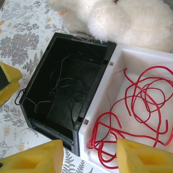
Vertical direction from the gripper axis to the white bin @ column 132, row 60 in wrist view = Up
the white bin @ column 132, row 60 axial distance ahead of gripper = 0.15 m
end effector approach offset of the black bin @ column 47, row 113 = 0.18 m
